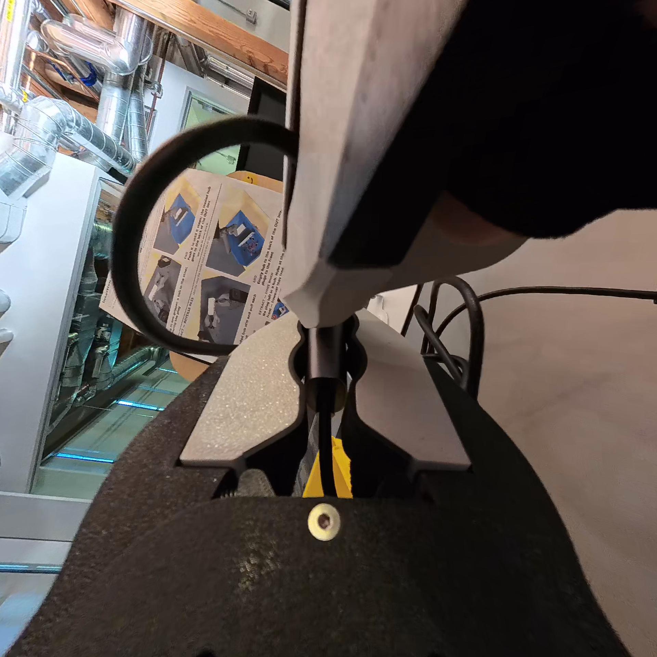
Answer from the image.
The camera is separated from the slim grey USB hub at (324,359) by 94 mm.
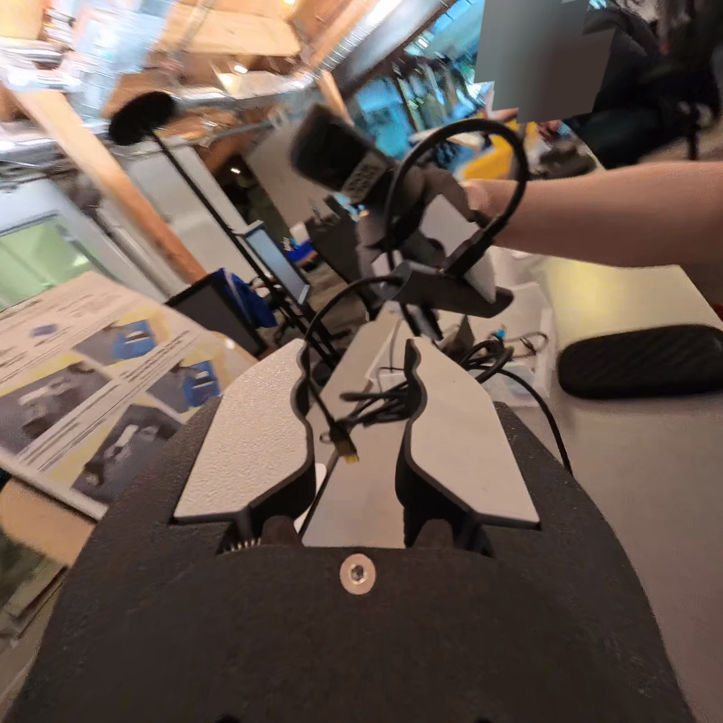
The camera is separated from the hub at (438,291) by 198 mm.
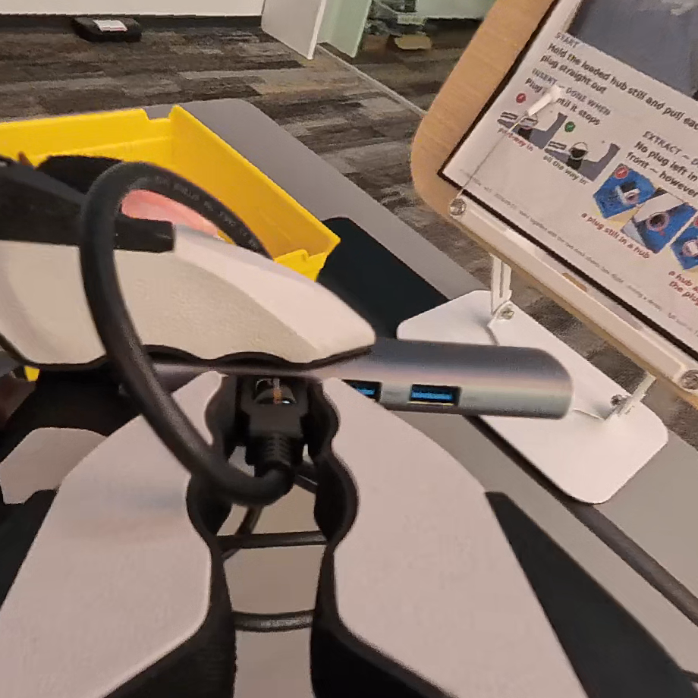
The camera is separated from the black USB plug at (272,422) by 125 mm.
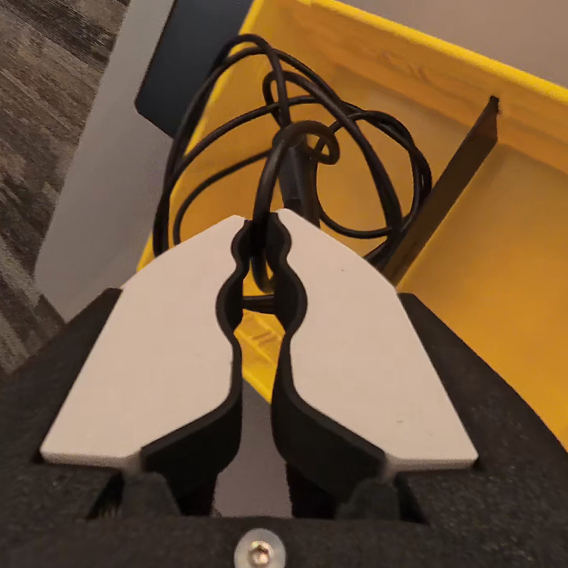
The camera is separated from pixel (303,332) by 86 mm.
